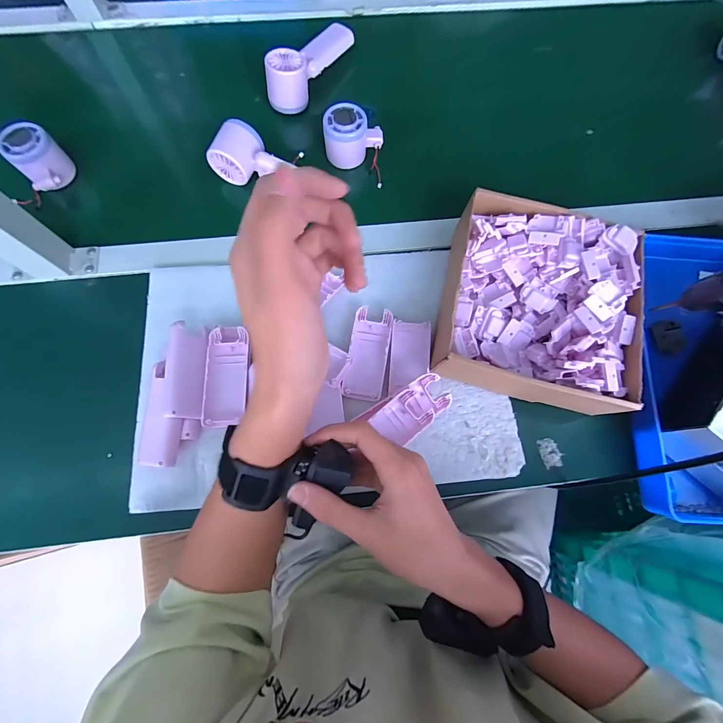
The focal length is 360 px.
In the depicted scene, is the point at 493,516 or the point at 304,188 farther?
the point at 493,516

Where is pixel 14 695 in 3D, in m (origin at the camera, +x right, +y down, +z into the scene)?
(-0.585, 0.564, 0.606)

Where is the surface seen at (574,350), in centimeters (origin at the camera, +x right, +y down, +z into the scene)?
(20.9, -1.1, 35.3)

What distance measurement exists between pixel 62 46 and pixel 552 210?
0.863 m

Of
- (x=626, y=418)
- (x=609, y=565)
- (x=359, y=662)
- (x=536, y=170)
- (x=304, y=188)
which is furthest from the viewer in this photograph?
(x=536, y=170)

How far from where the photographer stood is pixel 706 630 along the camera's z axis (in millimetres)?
354

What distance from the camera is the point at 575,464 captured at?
0.395m

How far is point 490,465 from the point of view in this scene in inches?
15.00

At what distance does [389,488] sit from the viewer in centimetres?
25.0

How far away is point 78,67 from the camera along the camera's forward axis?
2.181ft

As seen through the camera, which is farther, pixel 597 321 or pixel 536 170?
pixel 536 170

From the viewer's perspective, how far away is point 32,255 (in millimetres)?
395

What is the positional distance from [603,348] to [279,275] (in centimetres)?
34.3

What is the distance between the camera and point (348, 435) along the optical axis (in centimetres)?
26.6

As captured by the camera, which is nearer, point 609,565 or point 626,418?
point 626,418

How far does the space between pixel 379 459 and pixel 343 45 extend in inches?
23.87

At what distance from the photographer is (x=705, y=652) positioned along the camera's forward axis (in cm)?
35.4

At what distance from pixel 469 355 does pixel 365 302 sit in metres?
0.137

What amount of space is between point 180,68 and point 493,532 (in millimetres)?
999

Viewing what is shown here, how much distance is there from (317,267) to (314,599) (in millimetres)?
319

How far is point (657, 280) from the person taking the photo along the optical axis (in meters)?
0.548

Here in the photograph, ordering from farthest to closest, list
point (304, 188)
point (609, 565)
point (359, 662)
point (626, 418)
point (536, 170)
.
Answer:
1. point (536, 170)
2. point (609, 565)
3. point (626, 418)
4. point (359, 662)
5. point (304, 188)

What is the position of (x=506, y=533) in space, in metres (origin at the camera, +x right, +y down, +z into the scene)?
(0.207, 0.245, 0.510)
